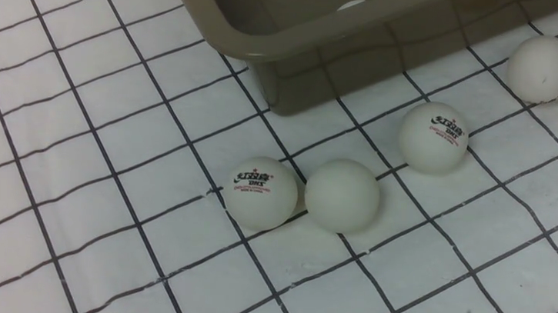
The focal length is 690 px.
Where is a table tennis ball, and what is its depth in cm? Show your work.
Location: (343, 188)
Endpoints: (304, 196), (379, 196)
Apparent size = 379 - 304 = 75 px
Physical size ≈ 3.9 cm
Depth = focal length · physical size / apparent size = 690 · 3.9 / 75 = 35.9 cm
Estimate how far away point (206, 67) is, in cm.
45.4
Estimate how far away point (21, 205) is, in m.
0.396
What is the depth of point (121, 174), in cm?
40.7
